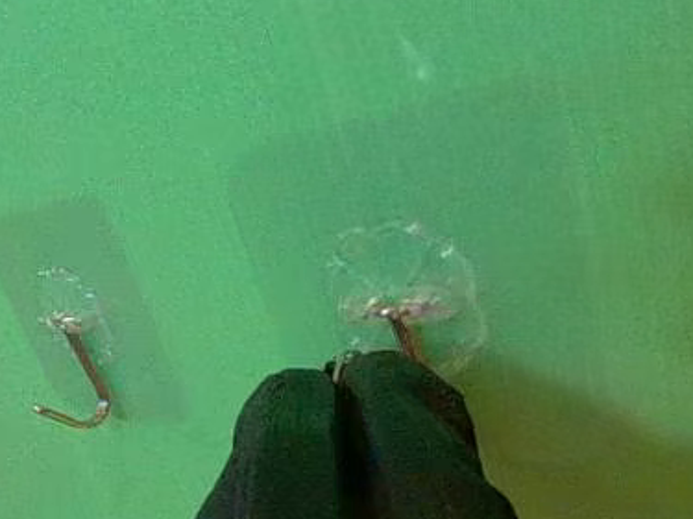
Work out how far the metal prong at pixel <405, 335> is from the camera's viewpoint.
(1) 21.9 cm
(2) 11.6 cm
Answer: 2
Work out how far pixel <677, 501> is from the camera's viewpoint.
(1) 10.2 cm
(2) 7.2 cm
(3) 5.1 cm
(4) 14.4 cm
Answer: 1
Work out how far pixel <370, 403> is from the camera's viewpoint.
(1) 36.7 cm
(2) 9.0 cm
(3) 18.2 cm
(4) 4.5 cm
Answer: 2
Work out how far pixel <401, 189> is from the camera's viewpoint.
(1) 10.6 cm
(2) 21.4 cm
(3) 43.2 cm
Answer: 1
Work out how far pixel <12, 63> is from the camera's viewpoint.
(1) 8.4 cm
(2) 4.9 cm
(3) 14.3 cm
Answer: 3
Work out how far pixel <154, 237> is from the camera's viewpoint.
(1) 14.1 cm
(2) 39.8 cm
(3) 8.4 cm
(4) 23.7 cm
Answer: 1
